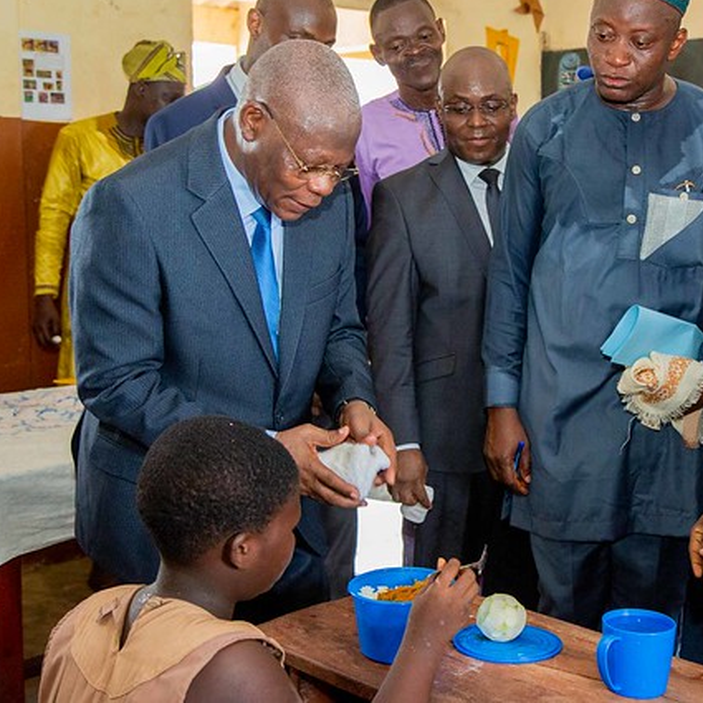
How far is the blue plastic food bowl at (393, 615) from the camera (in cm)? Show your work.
Opposite edges: (388, 567), (388, 665)
Actual size ≈ 17.7 cm
Size in the image = 665 − 567 = 98 px
Focal length ≈ 1050 px
Depth = focal length × actual size ÷ size in the image = 1050 × 17.7 ÷ 98 = 189.6 cm
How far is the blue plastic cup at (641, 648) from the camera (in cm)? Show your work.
Opposite edges: (637, 608), (637, 700)
Actual size ≈ 15.2 cm
Size in the image = 700 − 608 = 92 px
Depth = focal length × actual size ÷ size in the image = 1050 × 15.2 ÷ 92 = 173.5 cm
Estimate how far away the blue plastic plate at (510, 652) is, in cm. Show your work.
Opposite edges: (452, 645), (563, 644)
Actual size ≈ 20.3 cm
Size in the image = √((563 − 452)² + (645 − 644)²) = 111 px
Depth = focal length × actual size ÷ size in the image = 1050 × 20.3 ÷ 111 = 192.0 cm
